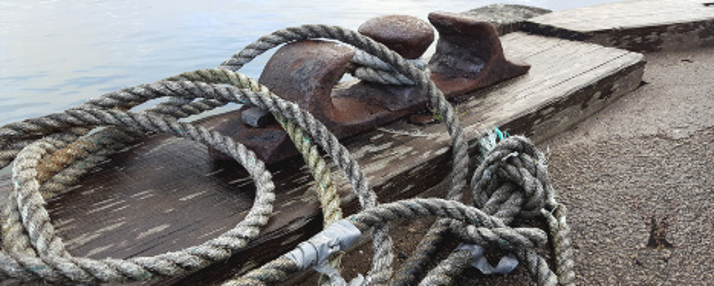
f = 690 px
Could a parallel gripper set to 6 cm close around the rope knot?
No
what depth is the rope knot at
127 cm
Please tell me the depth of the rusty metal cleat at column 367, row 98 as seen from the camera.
156 cm
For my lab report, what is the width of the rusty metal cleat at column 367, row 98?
21 cm
